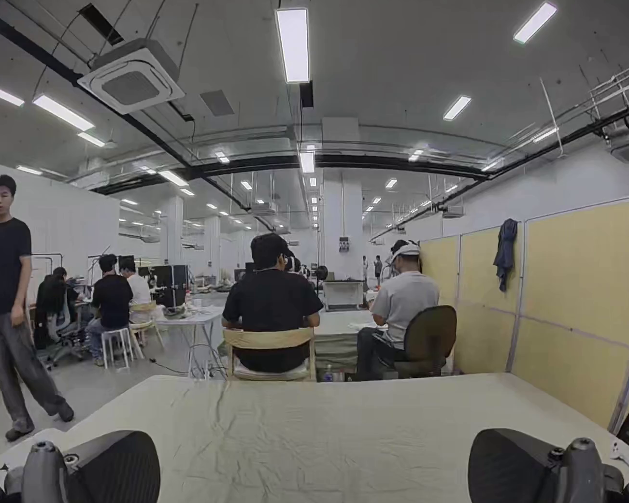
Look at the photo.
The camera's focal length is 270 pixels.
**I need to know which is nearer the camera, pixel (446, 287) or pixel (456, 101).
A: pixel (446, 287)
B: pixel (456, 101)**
A: pixel (446, 287)

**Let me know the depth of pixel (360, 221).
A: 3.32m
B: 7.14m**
B: 7.14m

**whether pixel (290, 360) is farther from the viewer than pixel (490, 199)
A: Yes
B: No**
B: No

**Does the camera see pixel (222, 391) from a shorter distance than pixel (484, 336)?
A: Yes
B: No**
A: Yes

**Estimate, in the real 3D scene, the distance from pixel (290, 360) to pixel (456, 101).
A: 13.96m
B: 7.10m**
B: 7.10m

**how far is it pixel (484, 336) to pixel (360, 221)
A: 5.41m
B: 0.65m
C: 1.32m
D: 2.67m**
A: 5.41m

